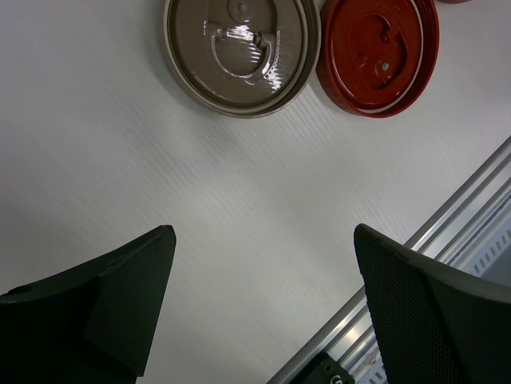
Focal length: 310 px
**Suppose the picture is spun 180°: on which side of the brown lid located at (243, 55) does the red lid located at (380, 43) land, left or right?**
left

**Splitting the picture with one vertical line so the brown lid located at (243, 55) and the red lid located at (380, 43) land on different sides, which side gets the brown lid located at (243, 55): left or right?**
left

